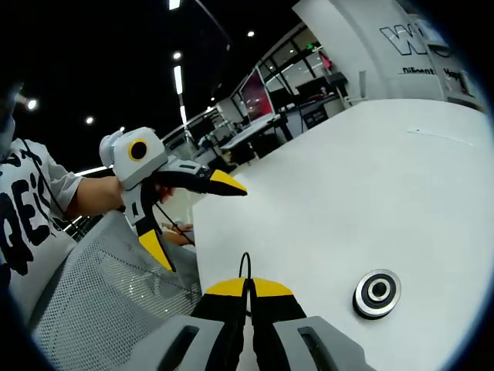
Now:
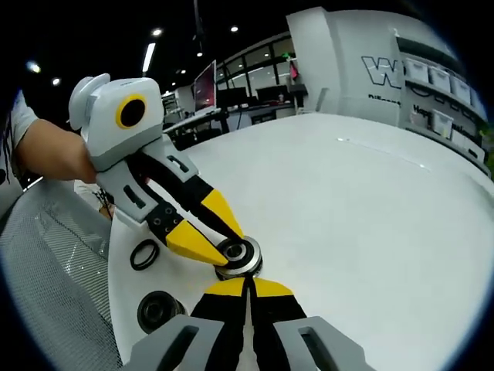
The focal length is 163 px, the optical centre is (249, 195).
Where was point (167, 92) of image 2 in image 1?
[208, 108]
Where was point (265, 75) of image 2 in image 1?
[298, 71]
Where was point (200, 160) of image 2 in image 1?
[281, 174]
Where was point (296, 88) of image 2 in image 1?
[335, 77]
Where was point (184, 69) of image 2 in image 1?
[221, 83]
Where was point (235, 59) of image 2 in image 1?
[264, 62]
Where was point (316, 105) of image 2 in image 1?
[360, 91]
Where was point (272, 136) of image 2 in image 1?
[344, 136]
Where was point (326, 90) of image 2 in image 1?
[364, 73]
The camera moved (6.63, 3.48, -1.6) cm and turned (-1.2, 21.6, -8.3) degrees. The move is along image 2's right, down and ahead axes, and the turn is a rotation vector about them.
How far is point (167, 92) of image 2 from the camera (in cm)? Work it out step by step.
Same point in image 1: (208, 108)
Lens distortion: too large to triangulate
Depth ~ 397.8 cm
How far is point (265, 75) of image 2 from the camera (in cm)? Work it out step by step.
Same point in image 1: (298, 71)
Lens distortion: too large to triangulate
Depth ~ 315.6 cm
